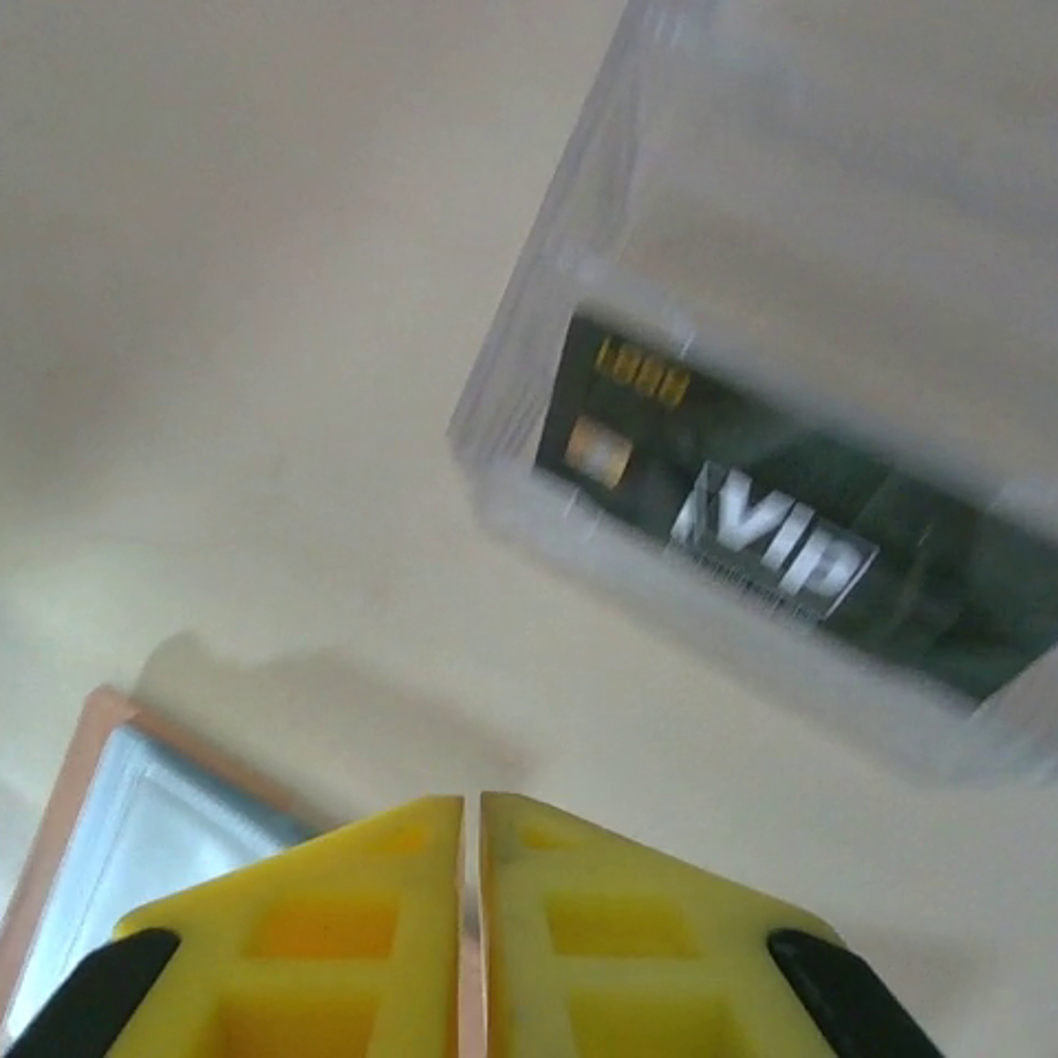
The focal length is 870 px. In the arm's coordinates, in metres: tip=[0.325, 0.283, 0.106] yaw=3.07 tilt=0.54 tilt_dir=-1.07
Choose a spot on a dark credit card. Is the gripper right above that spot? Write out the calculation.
Dark credit card: at (818, 530)
Going straight down, the gripper lands at: (604, 684)
Offset right in the picture ~ 0.038 m
Offset up in the picture ~ 0.034 m
Picture right, in the arm's axes = (cos(yaw), sin(yaw)) = (cos(3.07), sin(3.07)) = (-0.997, 0.072)
Picture up, in the arm's axes = (-sin(yaw), cos(yaw)) = (-0.072, -0.997)
Move = offset right * picture right + offset up * picture up = 0.038 * (-0.997, 0.072) + 0.034 * (-0.072, -0.997) = (-0.040, -0.031) m
Target = tip + move = (0.325, 0.283) + (-0.040, -0.031) = (0.285, 0.252) m
Length of the move = sqrt((-0.040)**2 + (-0.031)**2) = 0.051 m
Lined up (within 0.02 m)? 0.051 >= 0.02, so no
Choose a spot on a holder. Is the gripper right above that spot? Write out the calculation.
Holder: at (91, 860)
Going straight down, the gripper lands at: (604, 684)
Offset right in the picture ~ -0.125 m
Offset up in the picture ~ -0.051 m
Picture right, in the arm's axes = (cos(yaw), sin(yaw)) = (cos(3.07), sin(3.07)) = (-0.997, 0.072)
Picture up, in the arm's axes = (-sin(yaw), cos(yaw)) = (-0.072, -0.997)
Move = offset right * picture right + offset up * picture up = -0.125 * (-0.997, 0.072) + (-0.051) * (-0.072, -0.997) = (0.128, 0.042) m
Target = tip + move = (0.325, 0.283) + (0.128, 0.042) = (0.453, 0.325) m
Length of the move = sqrt(0.128**2 + 0.042**2) = 0.135 m
Lined up (within 0.02 m)? 0.135 >= 0.02, so no
